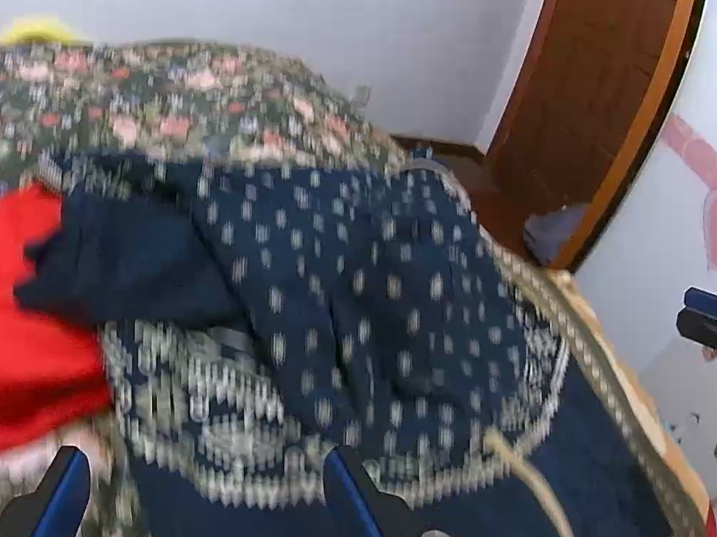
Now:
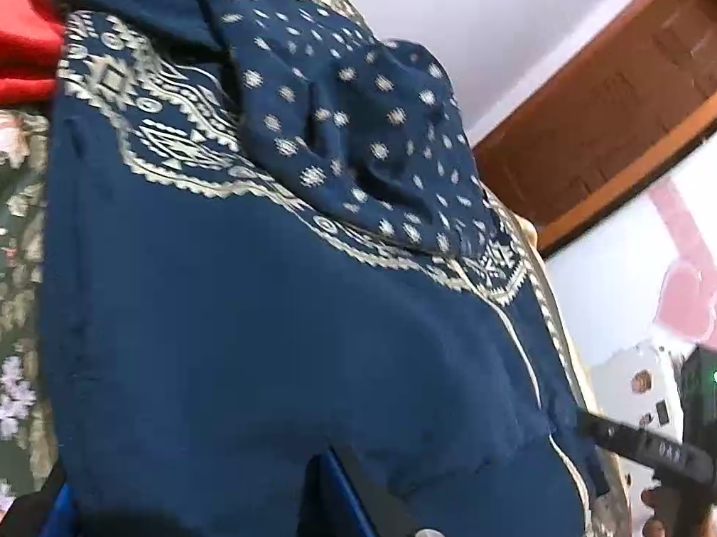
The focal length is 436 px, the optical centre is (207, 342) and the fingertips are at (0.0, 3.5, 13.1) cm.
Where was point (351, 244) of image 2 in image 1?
[395, 480]
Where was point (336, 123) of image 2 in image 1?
[361, 344]
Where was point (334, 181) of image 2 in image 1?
[371, 419]
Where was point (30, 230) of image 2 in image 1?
out of view
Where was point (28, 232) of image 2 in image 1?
out of view
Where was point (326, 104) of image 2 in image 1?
[348, 325]
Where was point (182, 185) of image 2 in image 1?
[250, 501]
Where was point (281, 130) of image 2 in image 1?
[315, 387]
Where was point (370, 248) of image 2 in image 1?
[411, 475]
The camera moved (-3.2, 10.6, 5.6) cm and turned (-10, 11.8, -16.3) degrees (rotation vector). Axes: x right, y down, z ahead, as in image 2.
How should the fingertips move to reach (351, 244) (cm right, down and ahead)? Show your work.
Match in image 1: (395, 480)
Lens distortion: too large to triangulate
Depth ≈ 19.1 cm
Right of the camera ≈ 6.7 cm
Down from the camera ≈ -4.6 cm
From the fingertips = (right, down, depth) - fingertips = (6.7, -4.6, 19.1) - (0.0, 3.5, 13.1) = (6.7, -8.1, 6.0) cm
Between the fingers? no
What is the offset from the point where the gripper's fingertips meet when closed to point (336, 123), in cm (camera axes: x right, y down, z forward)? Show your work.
Match in image 1: (361, 344)
Lens distortion: too large to triangulate
Depth ≈ 23.0 cm
Right of the camera ≈ 7.7 cm
Down from the camera ≈ -13.1 cm
From the fingertips = (right, down, depth) - fingertips = (7.7, -13.1, 23.0) - (0.0, 3.5, 13.1) = (7.7, -16.6, 9.9) cm
Between the fingers? no
